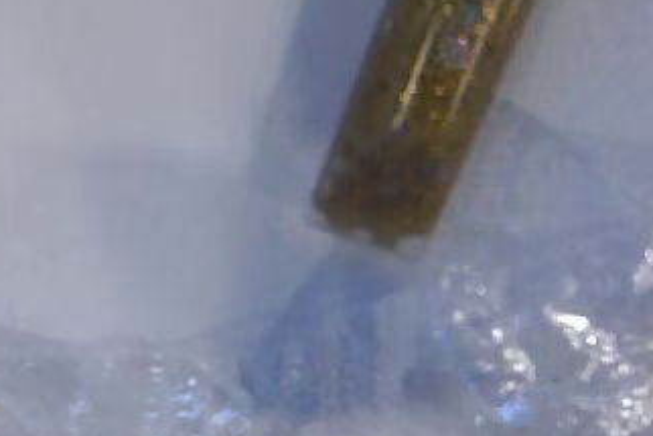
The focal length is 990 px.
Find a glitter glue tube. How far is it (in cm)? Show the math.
Pixel: (457, 27)
Endpoints: (386, 2), (511, 56)
Apparent size = √((511 - 386)² + (56 - 2)²) = 136 px
Actual size ≈ 1.4 cm
Distance = focal length · actual size / apparent size = 990 · 1.4 / 136 = 10.2 cm
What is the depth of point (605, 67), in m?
0.112
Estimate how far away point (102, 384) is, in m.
0.128
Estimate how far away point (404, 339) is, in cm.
12.6
